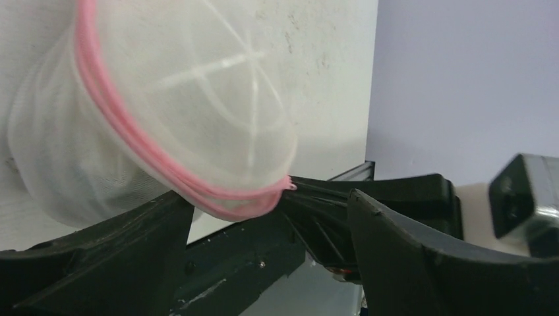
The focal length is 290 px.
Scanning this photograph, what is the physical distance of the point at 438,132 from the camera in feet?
2.192

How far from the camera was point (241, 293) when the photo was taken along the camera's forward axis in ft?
1.277

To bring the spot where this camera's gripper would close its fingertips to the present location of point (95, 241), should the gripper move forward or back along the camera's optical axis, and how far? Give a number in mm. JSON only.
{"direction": "back", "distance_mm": 72}

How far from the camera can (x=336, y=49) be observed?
20.31 inches

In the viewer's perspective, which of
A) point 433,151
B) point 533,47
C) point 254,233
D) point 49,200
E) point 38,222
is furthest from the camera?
point 433,151

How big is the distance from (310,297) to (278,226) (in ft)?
0.750

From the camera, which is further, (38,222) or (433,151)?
(433,151)

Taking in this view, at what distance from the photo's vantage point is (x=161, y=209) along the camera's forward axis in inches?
4.39

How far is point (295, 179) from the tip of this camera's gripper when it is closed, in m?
0.059

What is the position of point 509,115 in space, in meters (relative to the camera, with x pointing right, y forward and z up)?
(0.480, 0.584, 0.096)

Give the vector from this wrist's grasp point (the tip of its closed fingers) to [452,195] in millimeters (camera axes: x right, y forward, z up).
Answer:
(122, 40, -6)

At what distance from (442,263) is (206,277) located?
316mm

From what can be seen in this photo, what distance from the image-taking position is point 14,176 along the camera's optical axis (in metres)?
0.181

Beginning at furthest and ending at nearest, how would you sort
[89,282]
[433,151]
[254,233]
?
[433,151] → [254,233] → [89,282]

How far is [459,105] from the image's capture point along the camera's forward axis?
2.074 ft

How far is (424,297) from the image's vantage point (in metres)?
0.069

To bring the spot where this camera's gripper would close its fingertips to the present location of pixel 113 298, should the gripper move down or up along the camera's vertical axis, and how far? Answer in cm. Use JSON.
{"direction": "down", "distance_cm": 2.2}

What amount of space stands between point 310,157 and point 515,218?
1.153 feet

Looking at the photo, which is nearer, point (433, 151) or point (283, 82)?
point (283, 82)

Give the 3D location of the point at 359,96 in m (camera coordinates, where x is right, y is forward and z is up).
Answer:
(0.184, 0.640, 0.147)

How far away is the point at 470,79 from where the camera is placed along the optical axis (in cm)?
61.4

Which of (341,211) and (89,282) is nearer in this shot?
(89,282)

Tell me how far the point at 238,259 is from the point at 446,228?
26.6 centimetres

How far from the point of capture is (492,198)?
18.0 cm

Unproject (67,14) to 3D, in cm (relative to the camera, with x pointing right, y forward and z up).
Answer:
(-14.2, 19.0, 10.0)

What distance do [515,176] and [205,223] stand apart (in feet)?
0.911

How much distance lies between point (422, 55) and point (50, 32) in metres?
0.699
